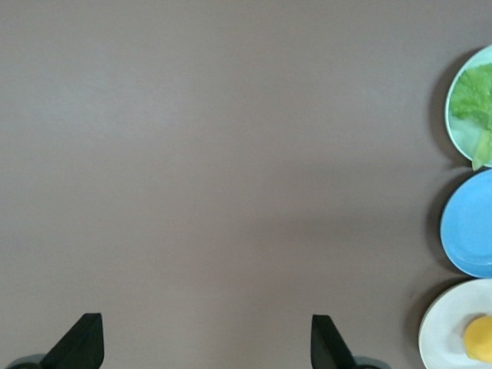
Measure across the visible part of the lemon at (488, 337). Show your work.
Real span ~ 7.8 cm
Endpoints: (488, 316), (488, 362)
Apparent span = 362 - 316 = 46 px
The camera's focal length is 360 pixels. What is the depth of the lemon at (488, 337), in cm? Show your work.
Depth = focal length * real span / apparent span = 360 * 7.8 / 46 = 61.0 cm
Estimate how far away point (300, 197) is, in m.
0.613
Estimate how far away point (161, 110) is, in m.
0.581
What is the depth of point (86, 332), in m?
0.133
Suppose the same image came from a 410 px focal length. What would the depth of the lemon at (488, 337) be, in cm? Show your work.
Depth = focal length * real span / apparent span = 410 * 7.8 / 46 = 69.5 cm
